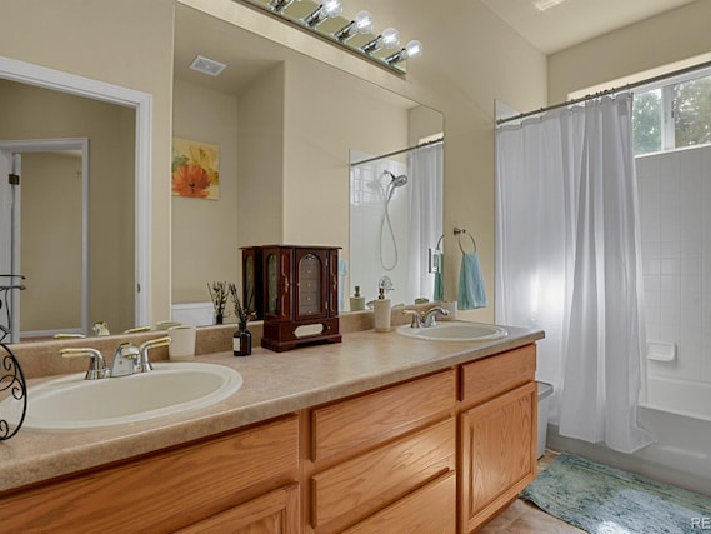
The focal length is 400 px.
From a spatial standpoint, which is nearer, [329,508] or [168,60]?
[329,508]

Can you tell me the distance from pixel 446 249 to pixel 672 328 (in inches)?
68.4

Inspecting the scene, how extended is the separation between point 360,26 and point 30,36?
1.21m

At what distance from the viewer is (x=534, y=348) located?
1.79 m

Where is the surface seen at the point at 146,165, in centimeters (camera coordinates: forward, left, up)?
(127, 65, 32)

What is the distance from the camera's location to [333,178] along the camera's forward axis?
174 cm

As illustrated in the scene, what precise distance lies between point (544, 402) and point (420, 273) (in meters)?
1.08

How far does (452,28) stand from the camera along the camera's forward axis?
7.57 ft

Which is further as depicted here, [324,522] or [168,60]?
[168,60]

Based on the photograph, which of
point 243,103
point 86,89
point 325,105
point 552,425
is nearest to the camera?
point 86,89

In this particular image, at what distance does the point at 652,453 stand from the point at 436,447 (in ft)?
4.99

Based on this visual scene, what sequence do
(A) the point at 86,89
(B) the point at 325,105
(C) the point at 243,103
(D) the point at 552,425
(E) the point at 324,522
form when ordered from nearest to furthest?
1. (E) the point at 324,522
2. (A) the point at 86,89
3. (C) the point at 243,103
4. (B) the point at 325,105
5. (D) the point at 552,425

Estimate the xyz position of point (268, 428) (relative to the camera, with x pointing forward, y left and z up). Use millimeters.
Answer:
(882, 190, -353)

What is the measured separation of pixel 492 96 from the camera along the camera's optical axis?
2.60 metres

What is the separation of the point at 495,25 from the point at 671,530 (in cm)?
289

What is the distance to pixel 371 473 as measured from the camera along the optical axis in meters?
1.09

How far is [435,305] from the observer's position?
2.21 meters

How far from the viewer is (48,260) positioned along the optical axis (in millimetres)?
1125

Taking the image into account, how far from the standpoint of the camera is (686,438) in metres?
1.92

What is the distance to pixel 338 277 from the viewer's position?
1.65m

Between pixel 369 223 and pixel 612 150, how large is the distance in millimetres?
1455

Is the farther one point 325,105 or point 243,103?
point 325,105

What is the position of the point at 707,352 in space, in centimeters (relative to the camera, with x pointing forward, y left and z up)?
(249, -229, -55)
